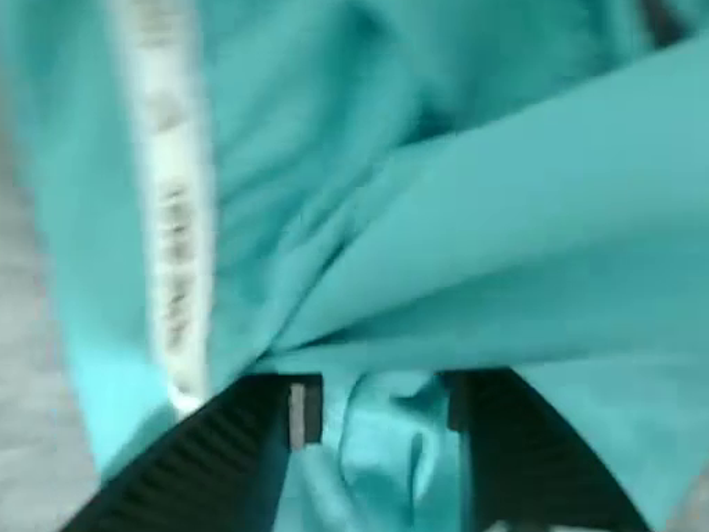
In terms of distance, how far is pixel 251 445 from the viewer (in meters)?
0.100

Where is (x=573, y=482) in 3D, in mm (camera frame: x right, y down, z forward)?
(31, 31, 90)

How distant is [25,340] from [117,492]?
4.1 cm

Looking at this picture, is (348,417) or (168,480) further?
(348,417)

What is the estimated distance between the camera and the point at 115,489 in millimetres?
89

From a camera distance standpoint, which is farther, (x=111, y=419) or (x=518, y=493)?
(x=111, y=419)

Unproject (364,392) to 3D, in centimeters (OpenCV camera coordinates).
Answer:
(0.2, 2.5, 12.2)

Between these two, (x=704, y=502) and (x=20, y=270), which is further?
(x=704, y=502)

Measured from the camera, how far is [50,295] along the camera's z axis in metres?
0.111

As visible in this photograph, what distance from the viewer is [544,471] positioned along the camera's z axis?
0.304 ft

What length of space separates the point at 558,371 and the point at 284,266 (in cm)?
5.9

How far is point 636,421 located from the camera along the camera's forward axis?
0.425 ft

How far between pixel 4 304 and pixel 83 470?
4.2 centimetres

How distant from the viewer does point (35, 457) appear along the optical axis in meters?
0.128

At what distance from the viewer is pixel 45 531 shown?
0.457 feet

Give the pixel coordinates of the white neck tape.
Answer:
(165, 197)

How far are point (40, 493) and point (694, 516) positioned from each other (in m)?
0.149

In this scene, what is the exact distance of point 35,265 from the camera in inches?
4.20
